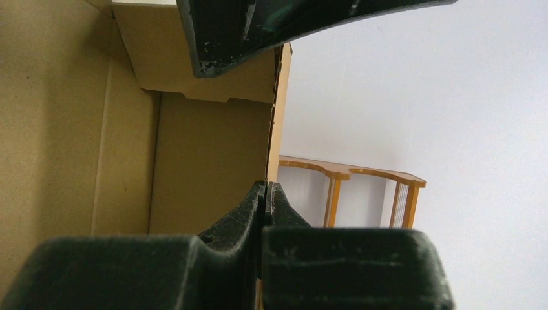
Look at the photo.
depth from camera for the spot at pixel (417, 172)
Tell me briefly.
Approximately 579 millimetres.

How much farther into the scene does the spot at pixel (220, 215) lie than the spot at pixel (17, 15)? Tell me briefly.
89 millimetres.

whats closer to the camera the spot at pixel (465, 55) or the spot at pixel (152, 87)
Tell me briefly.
That's the spot at pixel (152, 87).

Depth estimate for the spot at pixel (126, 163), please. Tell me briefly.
It's about 174 millimetres away.

